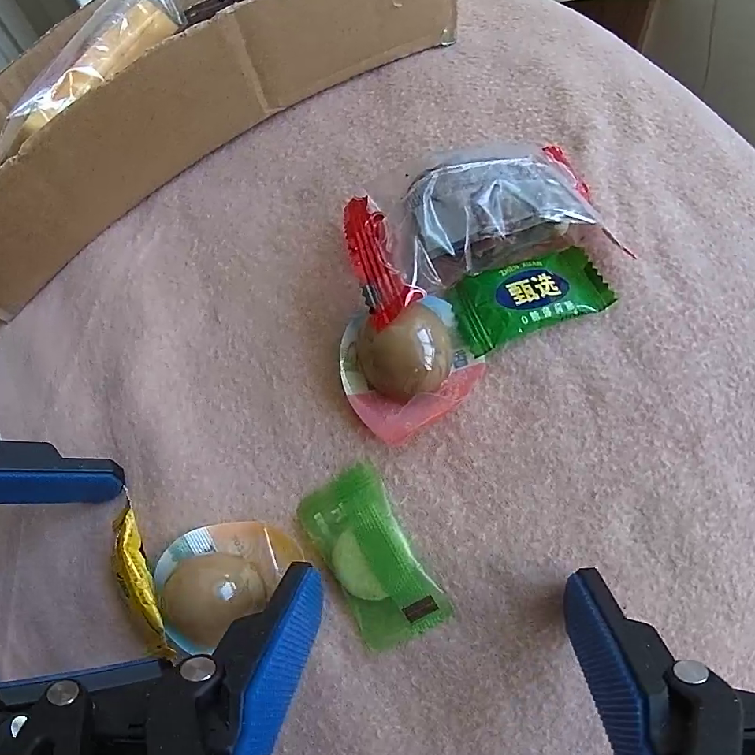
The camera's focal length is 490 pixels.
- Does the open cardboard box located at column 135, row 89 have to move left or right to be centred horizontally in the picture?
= right
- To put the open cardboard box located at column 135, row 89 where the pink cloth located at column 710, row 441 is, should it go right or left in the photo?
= right
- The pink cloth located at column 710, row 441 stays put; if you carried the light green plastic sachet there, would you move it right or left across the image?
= right
